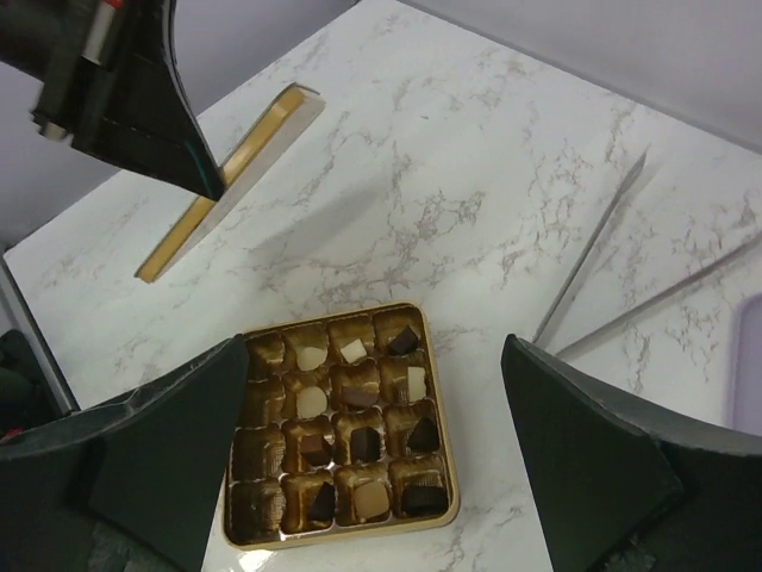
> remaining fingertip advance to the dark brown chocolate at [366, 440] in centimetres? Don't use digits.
Seven centimetres
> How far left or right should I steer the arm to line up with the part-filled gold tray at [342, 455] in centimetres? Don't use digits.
Three centimetres to the left
